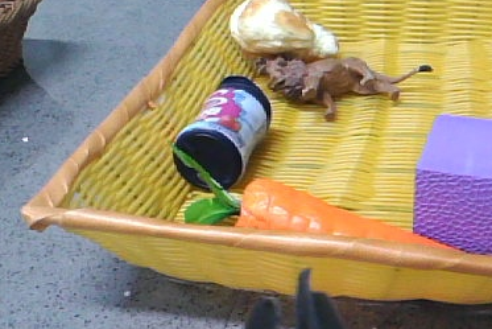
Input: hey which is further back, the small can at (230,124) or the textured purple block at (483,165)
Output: the small can
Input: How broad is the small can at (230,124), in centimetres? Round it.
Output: approximately 4 centimetres
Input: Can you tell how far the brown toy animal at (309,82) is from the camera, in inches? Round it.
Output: approximately 19 inches
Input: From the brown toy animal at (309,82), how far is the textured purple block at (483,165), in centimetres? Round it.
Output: approximately 20 centimetres
